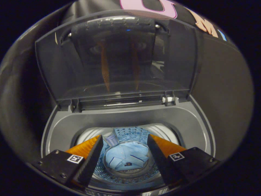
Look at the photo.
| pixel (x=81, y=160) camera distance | 56 millimeters. |
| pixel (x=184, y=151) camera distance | 67 millimeters. |
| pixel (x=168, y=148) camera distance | 90 millimeters. |
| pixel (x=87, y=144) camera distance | 103 millimeters. |
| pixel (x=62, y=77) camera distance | 250 millimeters. |
